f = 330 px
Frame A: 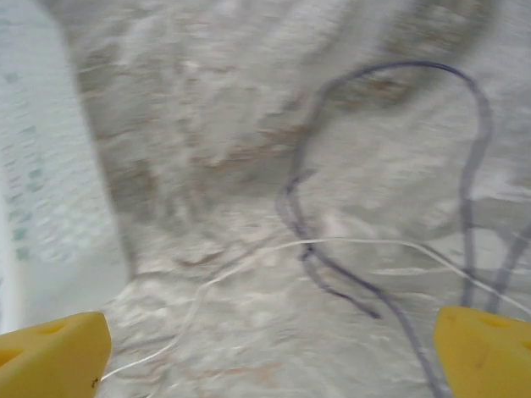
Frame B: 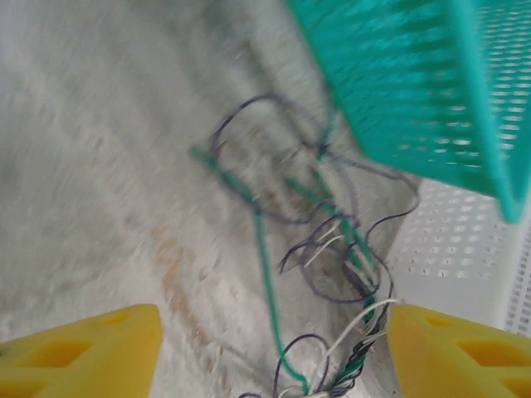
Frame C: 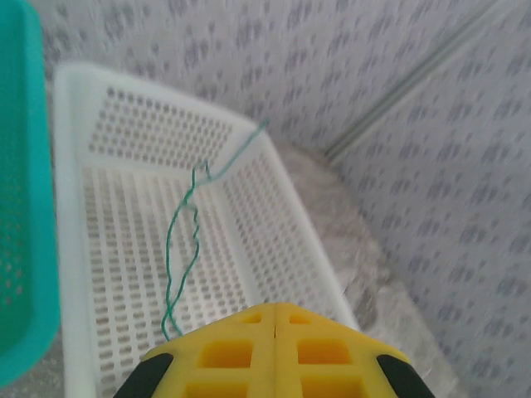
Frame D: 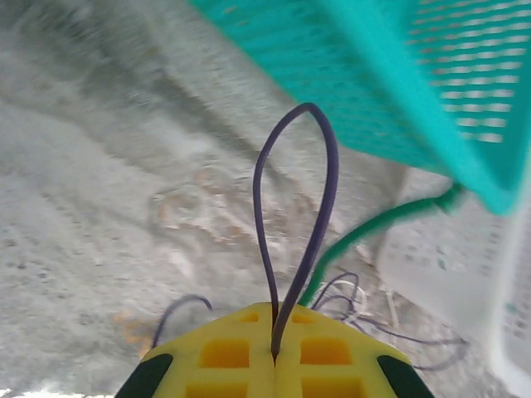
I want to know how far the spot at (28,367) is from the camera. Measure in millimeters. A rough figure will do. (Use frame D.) 131 millimetres
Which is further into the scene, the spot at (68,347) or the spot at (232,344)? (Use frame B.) The spot at (232,344)
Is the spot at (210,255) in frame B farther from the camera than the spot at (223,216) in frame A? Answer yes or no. No
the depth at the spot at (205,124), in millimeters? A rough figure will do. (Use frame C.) 417 millimetres
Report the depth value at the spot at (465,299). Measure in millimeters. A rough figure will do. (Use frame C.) 670 millimetres
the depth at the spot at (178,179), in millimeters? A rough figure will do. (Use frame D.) 166 millimetres
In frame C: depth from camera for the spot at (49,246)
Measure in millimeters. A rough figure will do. 194 millimetres
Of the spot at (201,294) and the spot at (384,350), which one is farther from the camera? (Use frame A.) The spot at (201,294)
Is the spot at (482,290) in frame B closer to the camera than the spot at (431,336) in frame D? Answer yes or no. Yes
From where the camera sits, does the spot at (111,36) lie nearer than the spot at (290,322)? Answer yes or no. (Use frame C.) No
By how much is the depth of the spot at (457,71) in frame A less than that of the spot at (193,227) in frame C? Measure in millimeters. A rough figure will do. 239 millimetres
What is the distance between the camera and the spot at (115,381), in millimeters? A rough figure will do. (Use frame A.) 246 millimetres
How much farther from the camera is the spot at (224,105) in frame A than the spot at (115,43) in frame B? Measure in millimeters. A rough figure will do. 97 millimetres
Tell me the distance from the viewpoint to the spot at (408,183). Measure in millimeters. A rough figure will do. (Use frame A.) 175 millimetres
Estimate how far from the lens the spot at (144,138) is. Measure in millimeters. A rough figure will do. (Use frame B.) 146 millimetres
